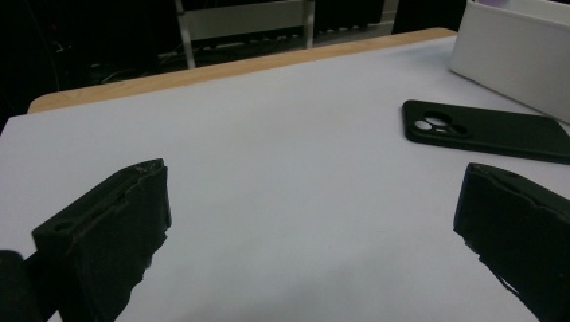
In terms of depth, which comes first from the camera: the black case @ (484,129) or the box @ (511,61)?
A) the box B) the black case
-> B) the black case
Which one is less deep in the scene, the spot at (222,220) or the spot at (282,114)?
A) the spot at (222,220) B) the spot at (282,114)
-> A) the spot at (222,220)
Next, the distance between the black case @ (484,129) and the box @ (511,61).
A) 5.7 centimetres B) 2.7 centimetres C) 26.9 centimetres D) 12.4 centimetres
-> D) 12.4 centimetres
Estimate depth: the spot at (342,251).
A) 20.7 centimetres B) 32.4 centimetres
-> A) 20.7 centimetres
